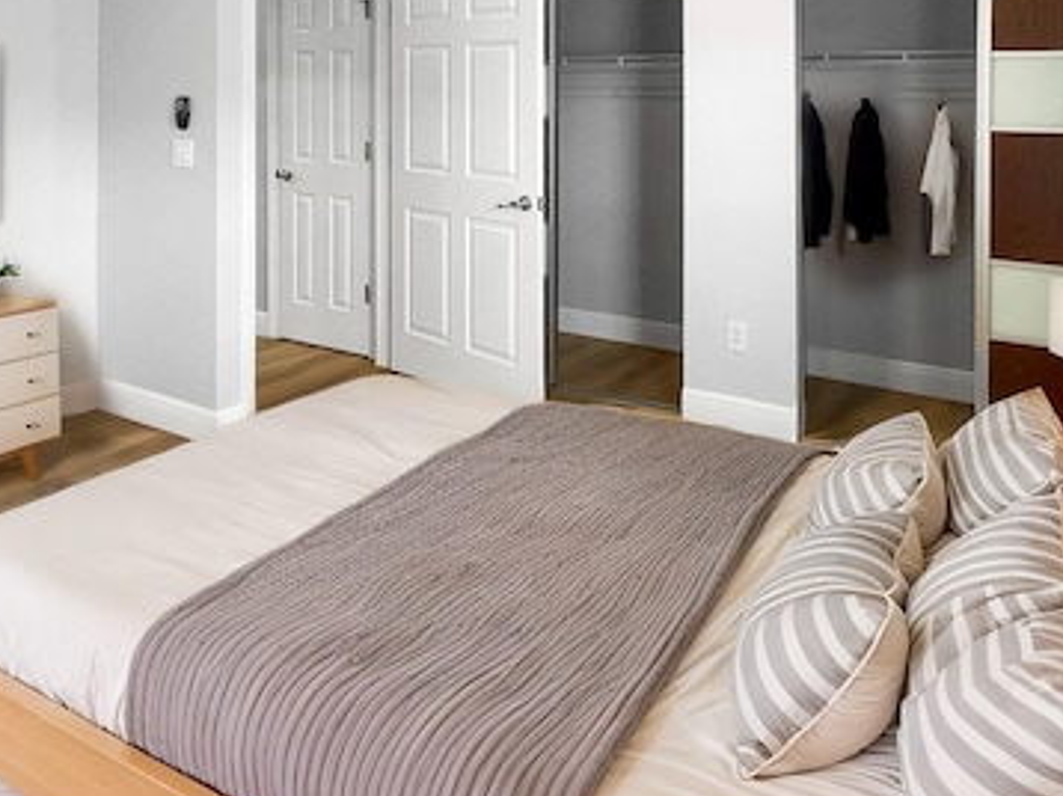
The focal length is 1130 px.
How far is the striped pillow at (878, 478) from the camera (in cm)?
208.0
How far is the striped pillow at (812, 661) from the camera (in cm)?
146.2
